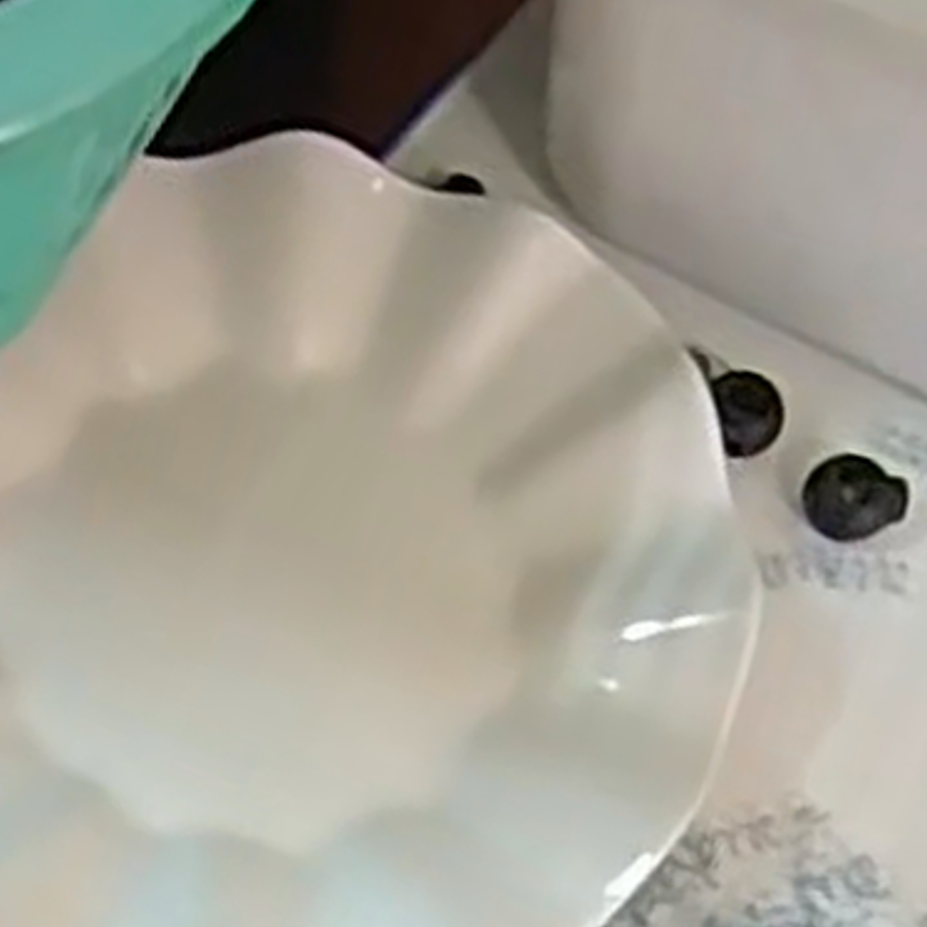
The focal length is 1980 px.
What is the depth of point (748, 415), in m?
0.401
